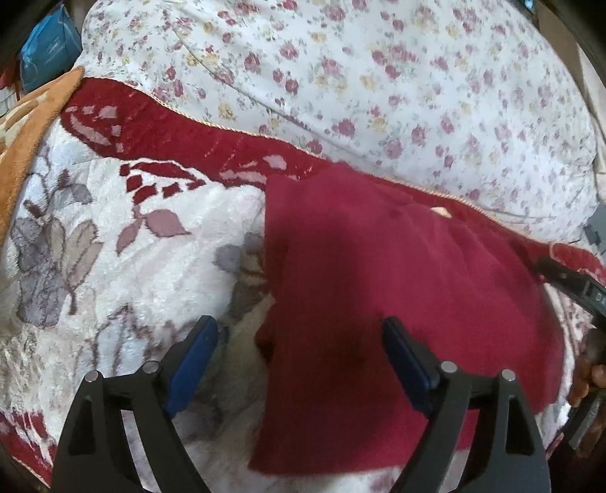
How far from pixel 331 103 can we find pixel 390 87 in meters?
0.094

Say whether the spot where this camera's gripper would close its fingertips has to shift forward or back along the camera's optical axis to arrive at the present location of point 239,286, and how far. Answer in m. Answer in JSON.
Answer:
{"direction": "forward", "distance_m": 0.024}

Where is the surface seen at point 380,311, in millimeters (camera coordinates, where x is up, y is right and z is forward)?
(-31, 43, 118)

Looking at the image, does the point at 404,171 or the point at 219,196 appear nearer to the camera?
the point at 219,196

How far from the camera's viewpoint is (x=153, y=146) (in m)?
0.230

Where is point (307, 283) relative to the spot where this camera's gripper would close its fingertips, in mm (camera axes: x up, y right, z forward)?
(19, 4, -3)

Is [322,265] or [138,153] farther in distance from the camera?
[138,153]

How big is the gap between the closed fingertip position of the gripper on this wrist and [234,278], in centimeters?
5.2

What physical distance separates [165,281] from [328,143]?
0.273 metres

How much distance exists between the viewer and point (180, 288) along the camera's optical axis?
142 millimetres

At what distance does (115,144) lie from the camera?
192 mm

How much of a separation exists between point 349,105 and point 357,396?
0.326m

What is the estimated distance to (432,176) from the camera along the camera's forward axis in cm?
31.4

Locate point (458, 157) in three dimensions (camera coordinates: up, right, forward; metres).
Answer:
(0.158, 0.258, 0.289)

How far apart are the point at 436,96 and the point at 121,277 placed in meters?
0.447

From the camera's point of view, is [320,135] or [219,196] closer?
[219,196]

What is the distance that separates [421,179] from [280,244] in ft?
0.932

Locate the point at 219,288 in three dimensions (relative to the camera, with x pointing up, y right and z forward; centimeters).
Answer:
(-2.2, -5.1, 14.2)

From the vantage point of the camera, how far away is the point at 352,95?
0.261 m

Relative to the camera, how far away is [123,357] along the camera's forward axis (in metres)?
0.107

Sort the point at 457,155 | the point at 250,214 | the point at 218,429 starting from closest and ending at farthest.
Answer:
the point at 218,429, the point at 250,214, the point at 457,155

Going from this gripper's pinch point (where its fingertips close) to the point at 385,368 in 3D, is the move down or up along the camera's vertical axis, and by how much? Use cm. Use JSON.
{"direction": "down", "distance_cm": 2.4}

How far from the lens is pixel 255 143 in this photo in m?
0.281

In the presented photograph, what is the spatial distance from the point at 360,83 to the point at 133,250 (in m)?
0.337

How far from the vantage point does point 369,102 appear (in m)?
0.264

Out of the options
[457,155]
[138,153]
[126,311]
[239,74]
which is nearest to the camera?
[126,311]

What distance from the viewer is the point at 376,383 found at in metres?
0.101
